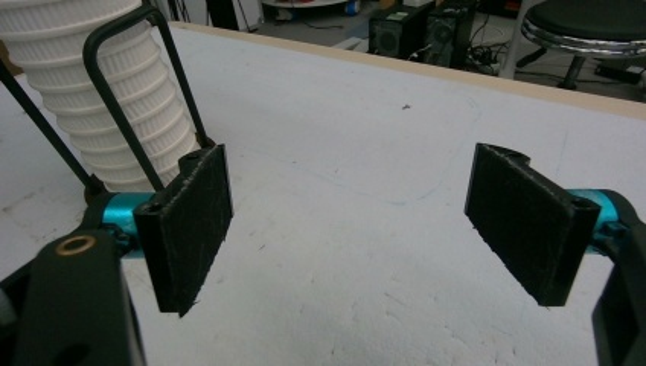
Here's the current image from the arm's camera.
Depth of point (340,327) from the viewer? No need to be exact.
The depth is 17 cm.
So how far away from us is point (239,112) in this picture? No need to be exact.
35 cm or so.
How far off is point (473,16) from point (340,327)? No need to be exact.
Around 179 cm, point to point.
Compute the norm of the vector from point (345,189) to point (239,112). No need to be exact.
About 17 cm apart.
